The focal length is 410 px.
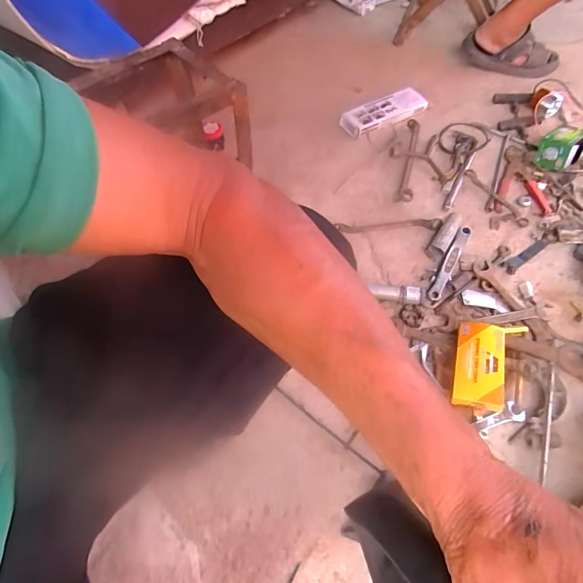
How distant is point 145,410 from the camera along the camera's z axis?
0.399 m

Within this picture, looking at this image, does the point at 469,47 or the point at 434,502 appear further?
the point at 469,47

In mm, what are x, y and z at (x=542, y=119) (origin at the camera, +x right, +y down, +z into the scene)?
(606, -416, 979)

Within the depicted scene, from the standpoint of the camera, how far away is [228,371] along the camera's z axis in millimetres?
395

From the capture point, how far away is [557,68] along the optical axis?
3.690 feet

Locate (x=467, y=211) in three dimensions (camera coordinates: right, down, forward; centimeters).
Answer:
(38.2, -17.3, 87.7)

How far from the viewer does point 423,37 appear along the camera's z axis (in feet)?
3.975

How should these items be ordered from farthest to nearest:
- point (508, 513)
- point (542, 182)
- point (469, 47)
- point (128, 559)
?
point (469, 47) → point (542, 182) → point (128, 559) → point (508, 513)

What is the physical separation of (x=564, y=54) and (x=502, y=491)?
1384mm

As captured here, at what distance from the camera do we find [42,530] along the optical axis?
0.357 meters

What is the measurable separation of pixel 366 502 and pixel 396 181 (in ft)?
2.534

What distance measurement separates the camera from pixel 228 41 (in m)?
1.043

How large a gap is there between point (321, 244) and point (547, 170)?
90.3 centimetres

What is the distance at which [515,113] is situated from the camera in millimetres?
1025

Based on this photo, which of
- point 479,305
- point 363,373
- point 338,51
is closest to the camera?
point 363,373

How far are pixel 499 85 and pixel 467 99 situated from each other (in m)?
0.086

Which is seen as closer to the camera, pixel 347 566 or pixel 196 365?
pixel 196 365

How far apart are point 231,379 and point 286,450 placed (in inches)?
11.49

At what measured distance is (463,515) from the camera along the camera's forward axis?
18.0 cm

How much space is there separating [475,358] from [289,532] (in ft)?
1.262

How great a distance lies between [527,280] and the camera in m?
0.778

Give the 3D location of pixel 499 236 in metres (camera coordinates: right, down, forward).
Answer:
(0.429, -0.114, 0.836)

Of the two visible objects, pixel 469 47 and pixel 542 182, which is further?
pixel 469 47
